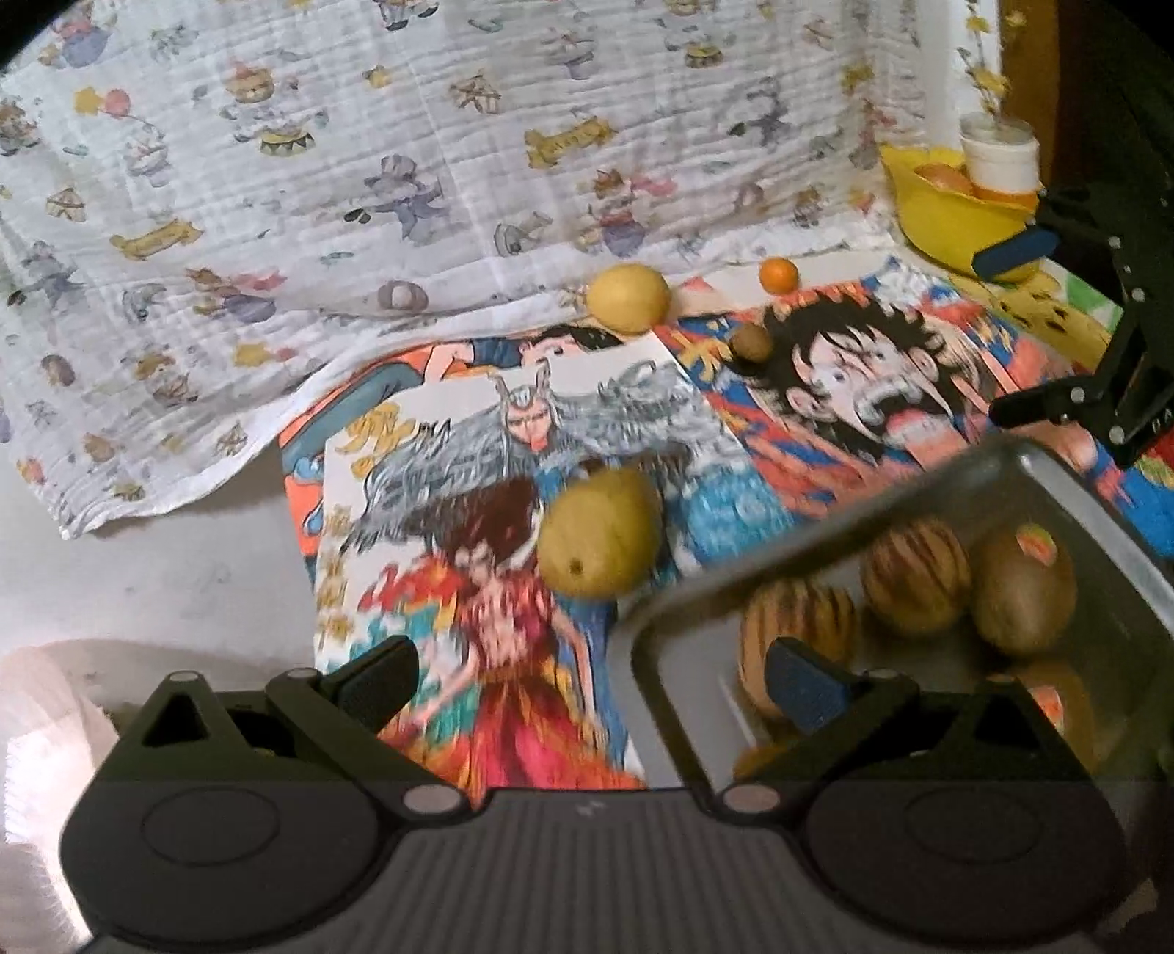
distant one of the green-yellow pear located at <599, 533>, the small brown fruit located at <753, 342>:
small brown fruit
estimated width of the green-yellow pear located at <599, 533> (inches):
2.2
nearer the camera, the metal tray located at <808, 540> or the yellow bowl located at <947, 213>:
metal tray
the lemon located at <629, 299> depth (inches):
14.9
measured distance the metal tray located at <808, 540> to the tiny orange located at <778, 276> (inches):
10.7
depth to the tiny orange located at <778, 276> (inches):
16.1
